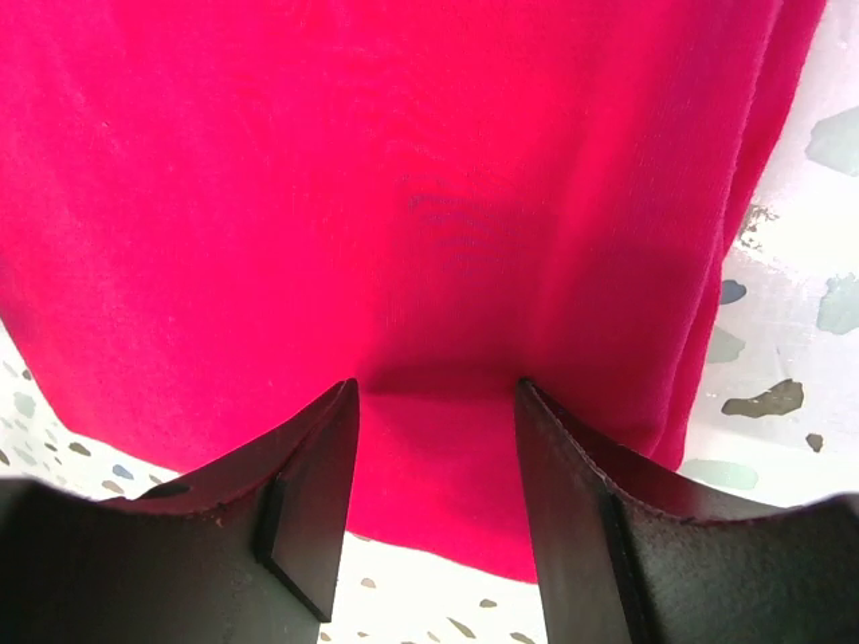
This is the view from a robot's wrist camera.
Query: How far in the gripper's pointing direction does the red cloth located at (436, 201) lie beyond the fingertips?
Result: roughly 1.7 cm
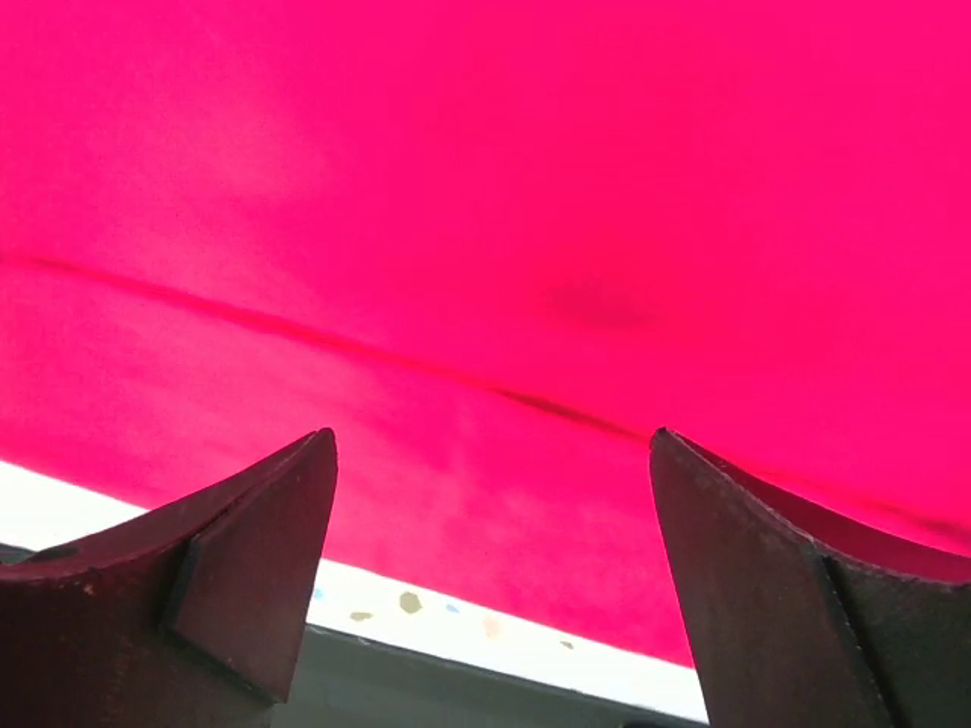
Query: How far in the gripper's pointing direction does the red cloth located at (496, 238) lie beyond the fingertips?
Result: roughly 7.2 cm
